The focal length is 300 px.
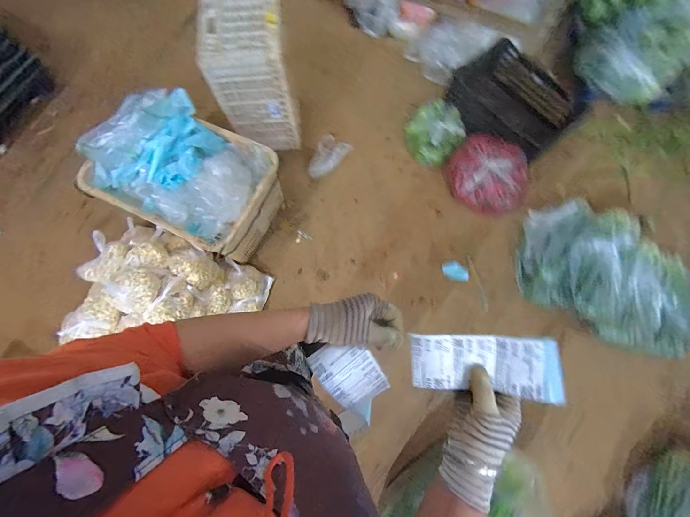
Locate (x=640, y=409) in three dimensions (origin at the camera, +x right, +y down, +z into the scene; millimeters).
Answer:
(1178, 602, 1177)

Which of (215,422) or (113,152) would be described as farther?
(113,152)

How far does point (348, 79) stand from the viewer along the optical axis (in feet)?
5.39

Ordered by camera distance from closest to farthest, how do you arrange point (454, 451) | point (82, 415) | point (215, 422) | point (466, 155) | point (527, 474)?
point (82, 415) → point (215, 422) → point (454, 451) → point (527, 474) → point (466, 155)

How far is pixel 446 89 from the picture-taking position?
156.1 centimetres

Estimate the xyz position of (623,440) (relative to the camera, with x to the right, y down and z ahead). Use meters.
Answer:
(1.077, 0.706, 1.144)

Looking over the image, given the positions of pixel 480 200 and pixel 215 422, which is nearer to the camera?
pixel 215 422

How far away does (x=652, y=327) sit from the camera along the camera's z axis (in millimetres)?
1148

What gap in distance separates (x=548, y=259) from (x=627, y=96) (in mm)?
920

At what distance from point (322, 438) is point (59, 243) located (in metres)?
1.95

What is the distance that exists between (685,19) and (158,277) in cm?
247.1

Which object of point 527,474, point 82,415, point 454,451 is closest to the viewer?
point 82,415

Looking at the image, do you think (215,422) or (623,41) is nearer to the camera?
(215,422)

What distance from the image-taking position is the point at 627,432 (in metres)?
1.15

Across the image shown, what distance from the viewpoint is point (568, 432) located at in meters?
1.20

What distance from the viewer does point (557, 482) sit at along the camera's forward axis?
1.16 m

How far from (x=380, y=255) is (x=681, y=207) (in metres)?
1.45

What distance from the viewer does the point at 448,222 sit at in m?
1.47

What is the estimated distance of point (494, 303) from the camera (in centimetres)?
137.5

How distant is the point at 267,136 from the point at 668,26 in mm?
1861

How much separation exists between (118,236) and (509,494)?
1.83m

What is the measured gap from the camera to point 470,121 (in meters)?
1.50

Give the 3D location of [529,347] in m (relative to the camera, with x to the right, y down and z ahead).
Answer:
(0.220, 0.107, 0.354)
